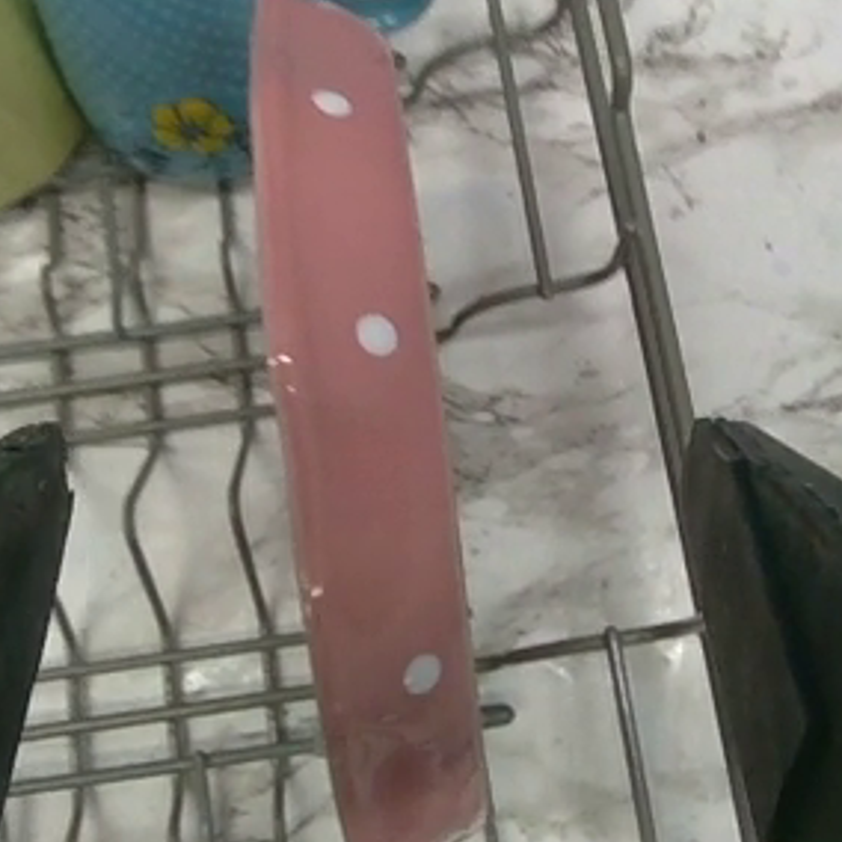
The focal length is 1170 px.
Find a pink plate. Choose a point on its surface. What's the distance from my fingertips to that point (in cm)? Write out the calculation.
Where the fingertips would meet: at (381, 454), depth ≈ 14.9 cm
Pink plate: at (342, 250), depth ≈ 18.2 cm
Forward = object depth − fingertip depth = 18.2 − 14.9 = 3.3 cm
Right of the fingertips ≈ -0.7 cm
Down from the fingertips ≈ -2.8 cm
Distance = √(forward² + right² + down²) = √(3.3² + (-0.7)² + (-2.8)²) = 4.4 cm
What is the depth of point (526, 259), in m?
0.385
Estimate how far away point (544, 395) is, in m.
0.371
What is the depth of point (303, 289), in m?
0.178
